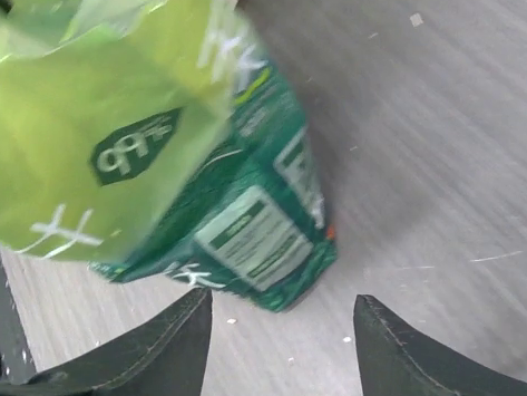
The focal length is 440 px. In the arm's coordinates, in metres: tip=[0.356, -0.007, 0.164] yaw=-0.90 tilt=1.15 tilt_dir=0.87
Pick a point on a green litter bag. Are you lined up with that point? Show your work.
Green litter bag: pixel (125, 138)
Going straight down, the gripper lands at: (380, 327)
Error right in the image ≈ -0.056 m
Error up in the image ≈ 0.063 m
Image right, in the arm's axes = (cos(yaw), sin(yaw)) = (cos(-0.90), sin(-0.90)) = (0.622, -0.783)
Image up, in the arm's axes = (-sin(yaw), cos(yaw)) = (0.783, 0.622)
Move = error right · image right + error up · image up = -0.056 · (0.622, -0.783) + 0.063 · (0.783, 0.622) = (0.014, 0.083) m
New position = tip + move = (0.356, -0.007) + (0.014, 0.083) = (0.370, 0.076) m
Distance to move = √(0.014² + 0.083²) = 0.084 m
Lined up (within 0.02 m)? 0.084 ≥ 0.02, so no
